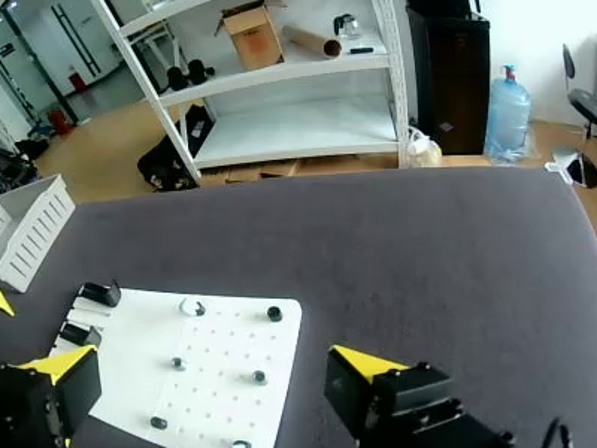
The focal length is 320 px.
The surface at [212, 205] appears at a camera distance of 0.421 m.
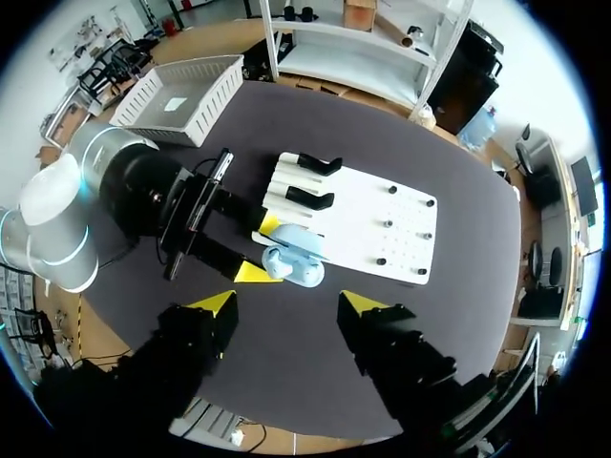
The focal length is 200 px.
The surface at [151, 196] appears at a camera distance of 0.118 m.
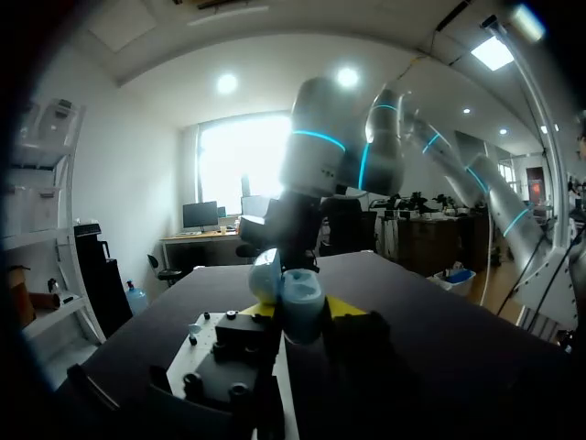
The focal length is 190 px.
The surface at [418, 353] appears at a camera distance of 0.169 m.
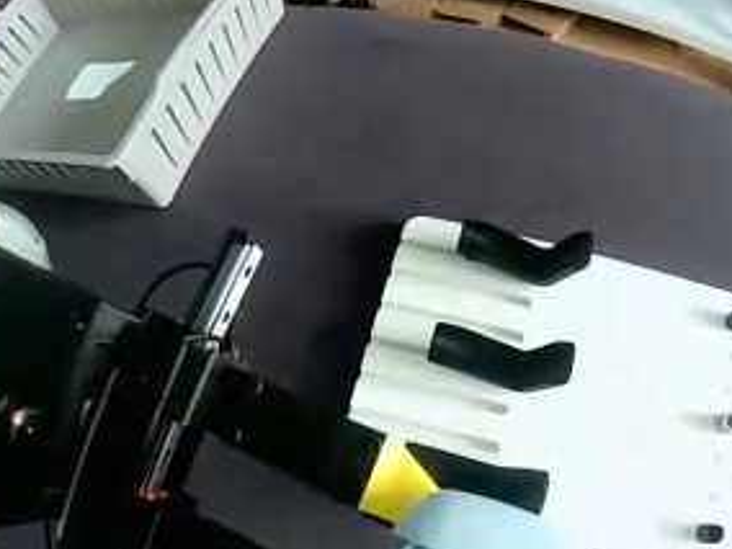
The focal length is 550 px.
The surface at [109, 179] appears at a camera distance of 0.336 m.
